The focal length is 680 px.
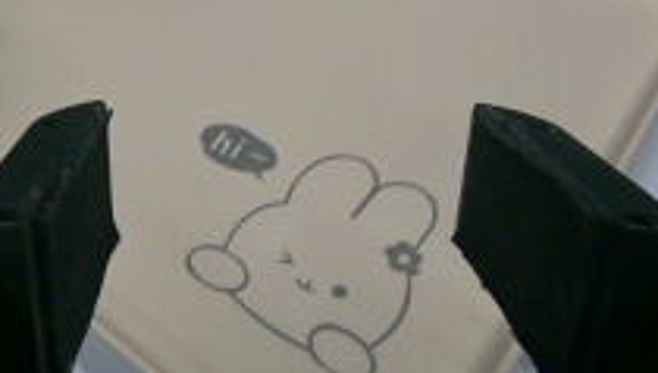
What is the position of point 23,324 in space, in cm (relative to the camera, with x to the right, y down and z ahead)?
(-3.3, 1.5, 7.1)

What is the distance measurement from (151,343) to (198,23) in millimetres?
151

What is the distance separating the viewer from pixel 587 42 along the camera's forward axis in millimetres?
285

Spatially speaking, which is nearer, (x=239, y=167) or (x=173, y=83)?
(x=239, y=167)

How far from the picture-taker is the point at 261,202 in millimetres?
234

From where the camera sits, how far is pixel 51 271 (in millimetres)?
72

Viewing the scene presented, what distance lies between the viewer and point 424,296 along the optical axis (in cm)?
21.2

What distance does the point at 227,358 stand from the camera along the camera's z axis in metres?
0.20

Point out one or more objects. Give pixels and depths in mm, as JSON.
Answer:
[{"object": "rabbit drawing", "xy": [318, 271], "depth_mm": 217}]

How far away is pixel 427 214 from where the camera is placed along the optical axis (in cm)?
23.1

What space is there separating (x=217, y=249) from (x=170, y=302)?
0.02 meters

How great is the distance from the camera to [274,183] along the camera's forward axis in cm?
23.9

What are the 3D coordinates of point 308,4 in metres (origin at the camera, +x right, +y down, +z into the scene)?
(-0.010, -0.082, 0.302)

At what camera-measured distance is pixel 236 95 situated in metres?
0.27

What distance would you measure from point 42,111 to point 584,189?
23.1cm

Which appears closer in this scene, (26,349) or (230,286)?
(26,349)

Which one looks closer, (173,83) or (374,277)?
(374,277)

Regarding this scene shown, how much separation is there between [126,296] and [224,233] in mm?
38
